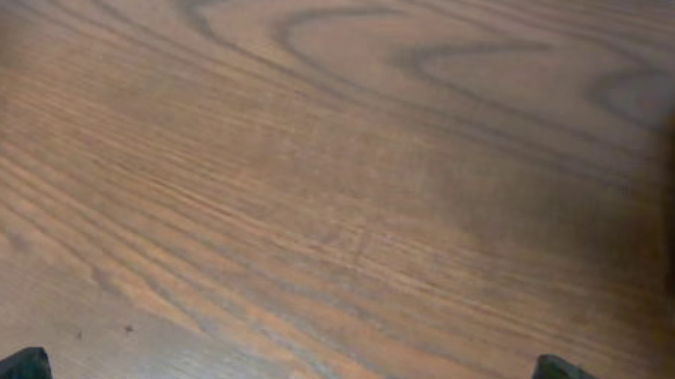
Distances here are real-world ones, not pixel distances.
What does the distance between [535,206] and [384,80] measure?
0.14 m

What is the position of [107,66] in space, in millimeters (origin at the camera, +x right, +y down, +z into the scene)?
(-200, -107, 411)

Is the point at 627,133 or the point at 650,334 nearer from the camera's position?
the point at 650,334

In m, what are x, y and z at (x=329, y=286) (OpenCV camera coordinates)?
(-0.006, 0.066, 0.331)

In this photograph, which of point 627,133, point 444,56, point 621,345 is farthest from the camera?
point 444,56

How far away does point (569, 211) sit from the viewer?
0.34m

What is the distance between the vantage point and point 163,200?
363mm

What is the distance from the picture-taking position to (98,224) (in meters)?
0.36

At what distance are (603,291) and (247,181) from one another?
248mm

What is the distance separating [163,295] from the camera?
0.34 m

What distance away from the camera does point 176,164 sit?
0.37 m

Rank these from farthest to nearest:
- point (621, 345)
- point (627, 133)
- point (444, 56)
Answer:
point (444, 56) → point (627, 133) → point (621, 345)

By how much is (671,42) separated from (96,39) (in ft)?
1.49

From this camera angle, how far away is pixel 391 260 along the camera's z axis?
0.33 m

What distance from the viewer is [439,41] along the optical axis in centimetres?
39.0

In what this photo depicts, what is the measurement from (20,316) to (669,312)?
44.0 cm

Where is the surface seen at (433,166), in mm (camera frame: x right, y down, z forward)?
(67, -16, 355)

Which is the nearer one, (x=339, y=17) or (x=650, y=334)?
(x=650, y=334)

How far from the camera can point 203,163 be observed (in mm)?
371

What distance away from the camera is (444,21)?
1.298 ft

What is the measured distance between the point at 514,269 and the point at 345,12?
0.24 metres

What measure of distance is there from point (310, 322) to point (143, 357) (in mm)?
120

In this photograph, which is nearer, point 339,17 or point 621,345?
point 621,345
